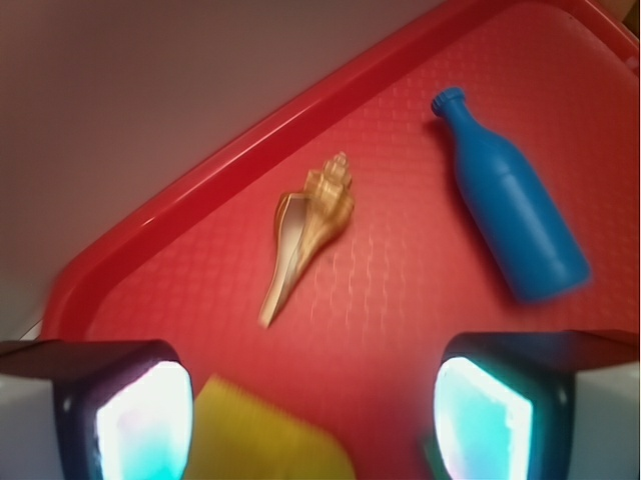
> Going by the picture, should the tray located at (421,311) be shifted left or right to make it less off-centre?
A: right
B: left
B
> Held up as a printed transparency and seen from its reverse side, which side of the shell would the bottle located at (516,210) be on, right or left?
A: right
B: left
B
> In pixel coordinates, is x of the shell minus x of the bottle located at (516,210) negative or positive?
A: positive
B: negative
B
